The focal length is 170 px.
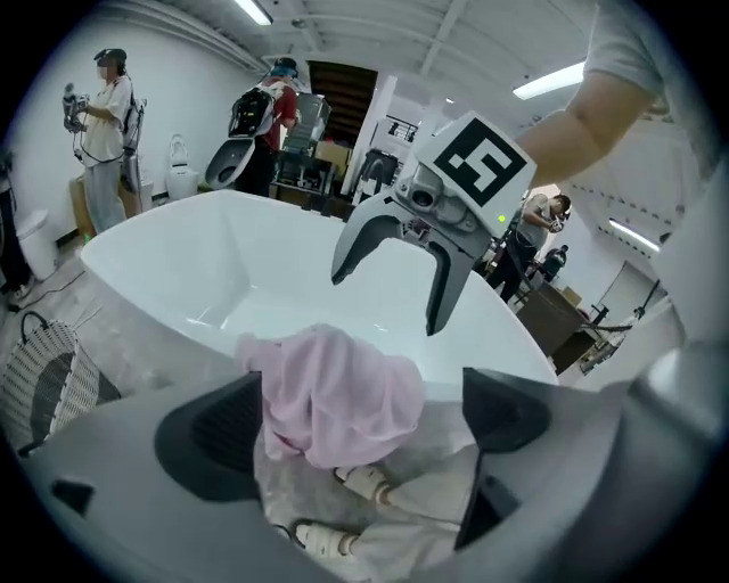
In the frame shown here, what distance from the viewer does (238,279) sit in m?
0.821

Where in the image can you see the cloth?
(332, 392)

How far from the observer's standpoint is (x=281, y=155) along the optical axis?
2.137m

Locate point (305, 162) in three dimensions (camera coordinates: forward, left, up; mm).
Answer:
(2177, 910, 1951)

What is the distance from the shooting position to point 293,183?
99.44 inches

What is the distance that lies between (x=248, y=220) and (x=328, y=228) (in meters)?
0.418

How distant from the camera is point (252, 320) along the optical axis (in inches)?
30.80

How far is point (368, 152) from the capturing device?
2.488m

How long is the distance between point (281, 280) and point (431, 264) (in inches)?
30.96

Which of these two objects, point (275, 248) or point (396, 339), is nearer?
point (275, 248)

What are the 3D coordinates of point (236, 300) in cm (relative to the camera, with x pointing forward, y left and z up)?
(79.6, 69.5, -5.2)

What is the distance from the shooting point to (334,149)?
227.3 centimetres

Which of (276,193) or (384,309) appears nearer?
(384,309)

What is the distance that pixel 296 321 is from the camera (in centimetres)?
87.3

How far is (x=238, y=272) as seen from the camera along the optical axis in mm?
817

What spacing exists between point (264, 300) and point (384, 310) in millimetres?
681

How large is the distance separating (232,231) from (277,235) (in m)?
0.255

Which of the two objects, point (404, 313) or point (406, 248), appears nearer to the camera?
point (406, 248)
